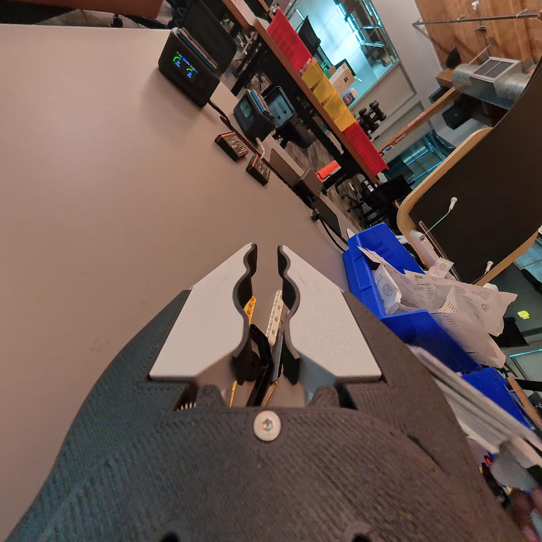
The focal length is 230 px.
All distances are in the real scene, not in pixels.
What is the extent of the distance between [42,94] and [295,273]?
9.53 inches

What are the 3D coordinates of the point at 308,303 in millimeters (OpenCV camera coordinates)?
(15, 13, 90)

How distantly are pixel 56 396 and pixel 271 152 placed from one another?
1.702ft

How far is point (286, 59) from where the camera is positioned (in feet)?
4.047

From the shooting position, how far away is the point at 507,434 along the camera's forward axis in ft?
0.916

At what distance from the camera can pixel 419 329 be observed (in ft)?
1.151

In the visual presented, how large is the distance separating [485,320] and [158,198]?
49.8 centimetres

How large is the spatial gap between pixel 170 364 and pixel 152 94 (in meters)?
0.346

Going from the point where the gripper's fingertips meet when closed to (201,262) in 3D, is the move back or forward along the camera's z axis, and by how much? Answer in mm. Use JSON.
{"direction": "forward", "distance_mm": 55}

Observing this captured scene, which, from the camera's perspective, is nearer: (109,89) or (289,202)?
(109,89)

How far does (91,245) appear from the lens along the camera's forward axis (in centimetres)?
14.8

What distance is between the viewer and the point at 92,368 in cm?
11.9

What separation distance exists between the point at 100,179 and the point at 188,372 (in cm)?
18.4

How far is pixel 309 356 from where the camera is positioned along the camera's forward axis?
0.070m

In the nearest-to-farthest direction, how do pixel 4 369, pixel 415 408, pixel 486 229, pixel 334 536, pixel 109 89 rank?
1. pixel 334 536
2. pixel 415 408
3. pixel 4 369
4. pixel 109 89
5. pixel 486 229

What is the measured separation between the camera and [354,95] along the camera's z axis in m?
1.839

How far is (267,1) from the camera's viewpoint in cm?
329.1

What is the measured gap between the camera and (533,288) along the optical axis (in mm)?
4815

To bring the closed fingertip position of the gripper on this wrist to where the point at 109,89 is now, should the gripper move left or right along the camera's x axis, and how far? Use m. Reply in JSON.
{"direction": "left", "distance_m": 0.165}

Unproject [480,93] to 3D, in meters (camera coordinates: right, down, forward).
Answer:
(3.632, -3.083, 3.945)

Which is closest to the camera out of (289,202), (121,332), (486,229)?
(121,332)

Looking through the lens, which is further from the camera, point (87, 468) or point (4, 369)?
point (4, 369)

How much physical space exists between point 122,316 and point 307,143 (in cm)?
250.1

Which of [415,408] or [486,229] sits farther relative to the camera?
[486,229]

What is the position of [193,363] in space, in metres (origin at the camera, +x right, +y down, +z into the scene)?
(-0.023, 0.027, 0.067)

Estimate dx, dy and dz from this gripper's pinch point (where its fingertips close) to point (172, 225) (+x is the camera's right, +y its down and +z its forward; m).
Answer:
(-0.088, -0.026, 0.052)

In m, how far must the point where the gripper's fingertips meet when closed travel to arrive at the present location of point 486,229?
0.575
